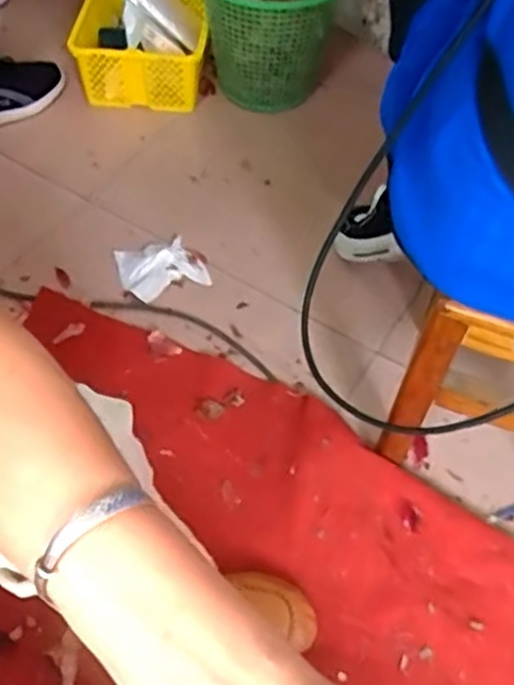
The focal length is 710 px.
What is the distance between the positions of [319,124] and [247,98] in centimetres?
15.9

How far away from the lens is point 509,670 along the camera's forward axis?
735 mm

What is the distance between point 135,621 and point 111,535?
0.03 m

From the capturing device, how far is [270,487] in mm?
829

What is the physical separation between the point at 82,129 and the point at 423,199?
2.518ft

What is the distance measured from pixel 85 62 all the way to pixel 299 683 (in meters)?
1.09

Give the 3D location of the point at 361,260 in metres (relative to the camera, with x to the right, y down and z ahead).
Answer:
(0.141, -0.112, 0.970)

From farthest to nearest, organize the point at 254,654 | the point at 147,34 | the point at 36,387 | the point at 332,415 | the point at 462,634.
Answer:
the point at 147,34 → the point at 332,415 → the point at 462,634 → the point at 36,387 → the point at 254,654

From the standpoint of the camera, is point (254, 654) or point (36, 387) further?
point (36, 387)

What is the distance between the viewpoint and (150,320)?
94.8 cm

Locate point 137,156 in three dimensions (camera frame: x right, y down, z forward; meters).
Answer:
(-0.192, -0.300, 1.138)

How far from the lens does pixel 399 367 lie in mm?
930

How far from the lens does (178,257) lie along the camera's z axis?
99.8cm

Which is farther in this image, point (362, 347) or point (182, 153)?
point (182, 153)

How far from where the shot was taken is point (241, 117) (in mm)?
1231

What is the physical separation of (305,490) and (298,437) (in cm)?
6.2

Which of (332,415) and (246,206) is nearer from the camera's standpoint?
(332,415)

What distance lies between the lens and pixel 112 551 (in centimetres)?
27.5

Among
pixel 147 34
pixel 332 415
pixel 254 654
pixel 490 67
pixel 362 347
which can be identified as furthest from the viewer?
pixel 147 34

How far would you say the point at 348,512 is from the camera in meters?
0.80

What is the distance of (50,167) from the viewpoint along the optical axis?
1.10 meters

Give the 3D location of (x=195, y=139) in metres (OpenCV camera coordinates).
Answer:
(-0.101, -0.331, 1.153)

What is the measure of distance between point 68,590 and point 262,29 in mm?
976
